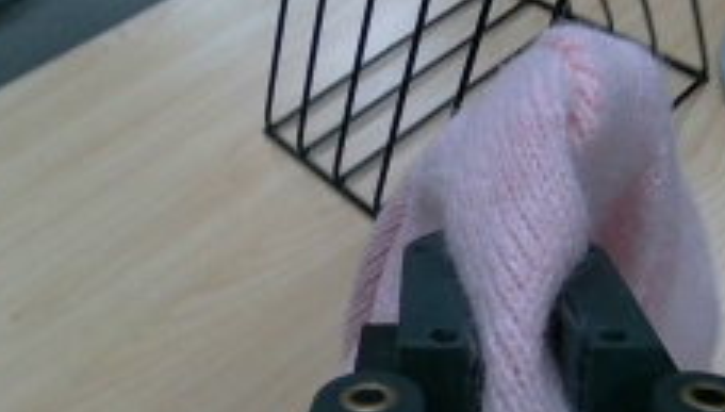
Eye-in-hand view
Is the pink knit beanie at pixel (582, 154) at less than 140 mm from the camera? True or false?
True.
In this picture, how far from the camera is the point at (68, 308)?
Roughly 339 mm.
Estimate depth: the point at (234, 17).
Roughly 484 mm.
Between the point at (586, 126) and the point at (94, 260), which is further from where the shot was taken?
The point at (94, 260).
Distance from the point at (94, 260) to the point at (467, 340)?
Roughly 313 mm.
